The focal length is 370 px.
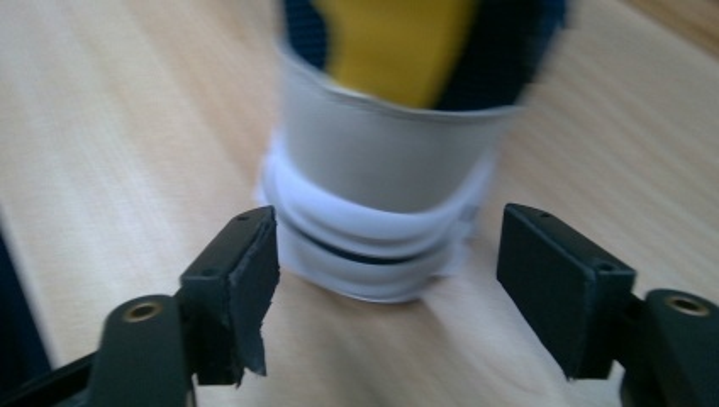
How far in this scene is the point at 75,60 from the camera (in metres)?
0.175

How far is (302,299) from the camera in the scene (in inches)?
5.16

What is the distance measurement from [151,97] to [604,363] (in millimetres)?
189

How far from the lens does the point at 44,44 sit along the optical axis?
0.587 feet

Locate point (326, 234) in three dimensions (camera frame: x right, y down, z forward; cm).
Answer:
(-0.9, 0.9, 10.4)

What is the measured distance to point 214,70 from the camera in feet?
0.576

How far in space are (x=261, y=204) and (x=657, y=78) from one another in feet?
0.658

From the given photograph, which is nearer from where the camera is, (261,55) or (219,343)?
(219,343)

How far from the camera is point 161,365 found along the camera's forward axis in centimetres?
5.3

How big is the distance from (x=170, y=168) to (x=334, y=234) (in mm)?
87

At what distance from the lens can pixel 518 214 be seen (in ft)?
0.290

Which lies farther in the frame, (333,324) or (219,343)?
(333,324)

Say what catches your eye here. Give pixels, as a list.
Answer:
- shoe (382, 170)

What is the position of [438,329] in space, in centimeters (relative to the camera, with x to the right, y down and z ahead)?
(2.8, 4.4, 12.8)

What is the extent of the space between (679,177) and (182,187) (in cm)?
21.0

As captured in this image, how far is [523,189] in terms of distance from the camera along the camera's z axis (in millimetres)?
153

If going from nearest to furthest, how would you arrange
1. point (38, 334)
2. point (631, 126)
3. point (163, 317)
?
point (163, 317), point (38, 334), point (631, 126)

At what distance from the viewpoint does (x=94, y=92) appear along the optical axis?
0.167m
